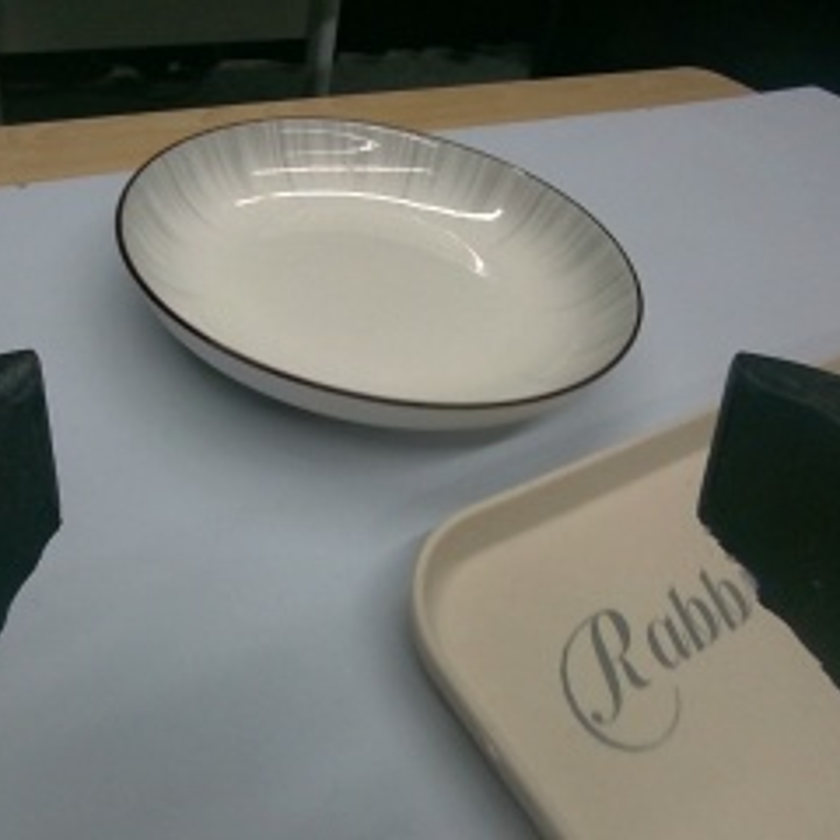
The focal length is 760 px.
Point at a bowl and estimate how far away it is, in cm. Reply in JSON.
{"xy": [369, 267], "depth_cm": 31.2}
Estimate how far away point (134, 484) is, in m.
0.213
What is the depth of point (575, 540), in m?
0.218
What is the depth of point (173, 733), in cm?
16.5
